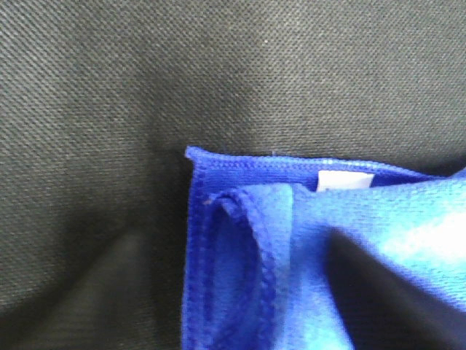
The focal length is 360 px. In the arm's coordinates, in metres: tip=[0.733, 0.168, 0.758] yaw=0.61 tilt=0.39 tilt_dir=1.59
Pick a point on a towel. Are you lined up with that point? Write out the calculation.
Towel: pixel (328, 254)
Spot straight below the gripper: (231, 253)
Gap right in the picture ≈ 0.031 m
Gap up in the picture ≈ 0.000 m
Picture right, in the arm's axes = (cos(yaw), sin(yaw)) = (cos(0.61), sin(0.61)) = (0.820, 0.573)
Picture up, in the arm's axes = (-sin(yaw), cos(yaw)) = (-0.573, 0.820)
Move = gap right × picture right + gap up × picture up = 0.031 × (0.820, 0.573) + 0.000 × (-0.573, 0.820) = (0.025, 0.018) m
Target = tip + move = (0.733, 0.168) + (0.025, 0.018) = (0.758, 0.186) m
Length of the move = √(0.025² + 0.018²) = 0.031 m
Lined up (within 0.02 m)? 0.031 ≥ 0.02, so no
